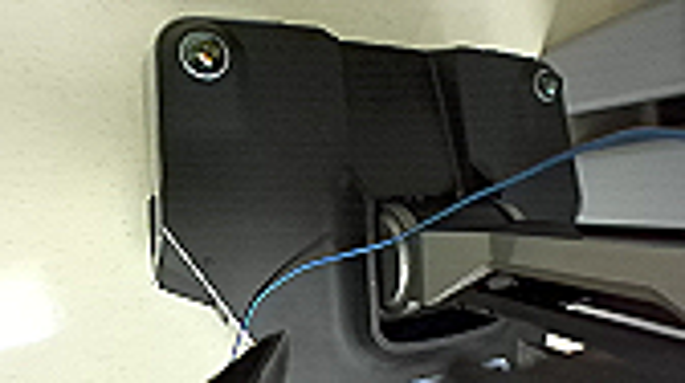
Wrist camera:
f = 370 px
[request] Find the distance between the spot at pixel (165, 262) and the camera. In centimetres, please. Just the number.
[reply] 40.2
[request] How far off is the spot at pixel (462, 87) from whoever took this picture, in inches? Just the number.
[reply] 22.1
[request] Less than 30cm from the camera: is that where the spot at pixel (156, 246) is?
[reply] No
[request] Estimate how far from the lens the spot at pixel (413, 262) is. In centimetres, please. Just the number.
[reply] 38.0
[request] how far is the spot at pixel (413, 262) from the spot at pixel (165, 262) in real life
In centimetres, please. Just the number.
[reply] 26.6
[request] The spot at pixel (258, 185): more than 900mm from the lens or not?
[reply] No
